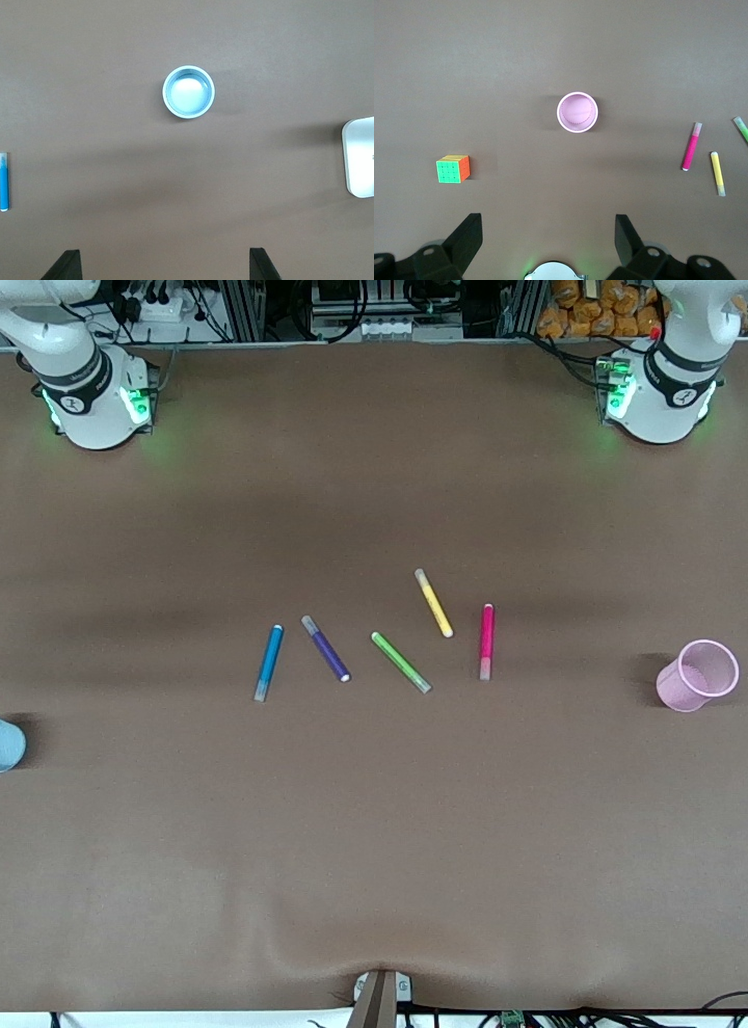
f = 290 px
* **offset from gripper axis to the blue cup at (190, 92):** 25 millimetres to the right and 127 millimetres up.
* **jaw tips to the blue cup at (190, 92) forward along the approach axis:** 424 millimetres.
